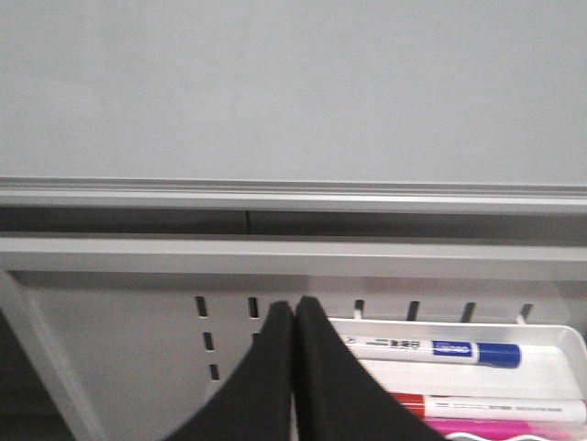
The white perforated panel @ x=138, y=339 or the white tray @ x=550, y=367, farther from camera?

The white perforated panel.

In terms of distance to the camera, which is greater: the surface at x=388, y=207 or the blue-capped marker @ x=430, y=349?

The blue-capped marker @ x=430, y=349, it's more distant.

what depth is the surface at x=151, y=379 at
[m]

Roughly 0.428 metres.

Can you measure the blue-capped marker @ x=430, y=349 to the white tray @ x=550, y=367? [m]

They're about 0.083 metres apart.

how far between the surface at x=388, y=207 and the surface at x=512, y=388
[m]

roughly 0.156 metres

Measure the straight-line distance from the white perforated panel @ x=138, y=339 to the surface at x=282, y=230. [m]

It comes to 0.183 metres.

